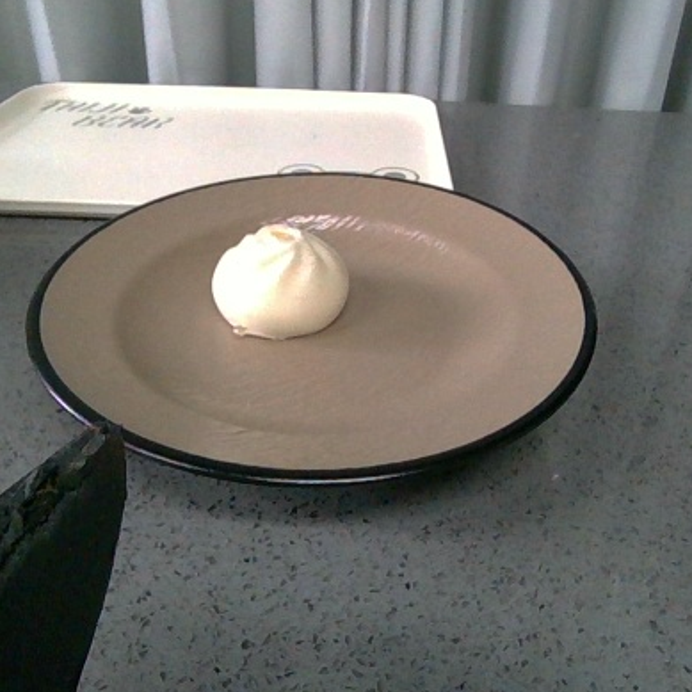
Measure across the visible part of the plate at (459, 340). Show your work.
Physical size: about 21.3 cm
Edge pixels: (27, 329), (595, 329)
Apparent size = 595 - 27 = 568 px
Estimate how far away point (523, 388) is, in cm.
24.4
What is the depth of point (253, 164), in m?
0.544
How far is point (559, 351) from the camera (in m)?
0.259
